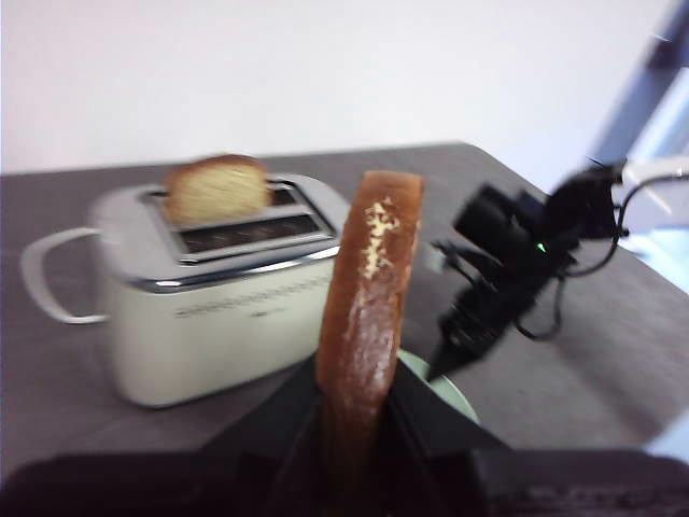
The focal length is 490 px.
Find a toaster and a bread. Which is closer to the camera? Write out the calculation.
Toaster: pixel (213, 307), depth ≈ 42.5 cm
Bread: pixel (219, 189), depth ≈ 47.8 cm
Compare the depths: 42.5 < 47.8
Answer: toaster
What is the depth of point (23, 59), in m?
0.668
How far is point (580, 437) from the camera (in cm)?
58.5
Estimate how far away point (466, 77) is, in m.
1.112
